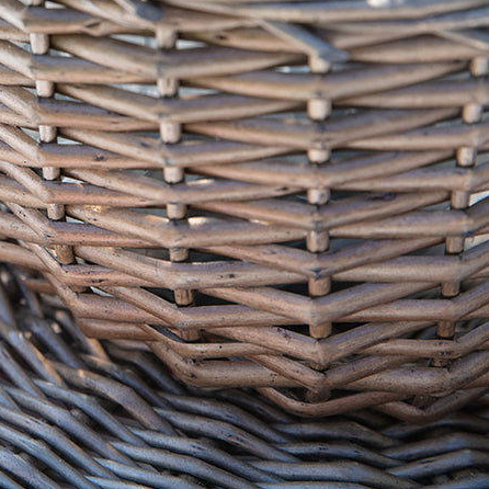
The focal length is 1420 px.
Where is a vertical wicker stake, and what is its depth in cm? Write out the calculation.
Pixel: (319, 198)
Opposite edges: (319, 57), (319, 399)
Size in pixels = 399 − 57 = 342 px
Physical size ≈ 10.6 cm
Depth = focal length × physical size ÷ size in pixels = 1420 × 10.6 ÷ 342 = 44.0 cm
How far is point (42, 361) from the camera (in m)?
0.536
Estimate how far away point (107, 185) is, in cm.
45.8
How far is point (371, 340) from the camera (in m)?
0.469
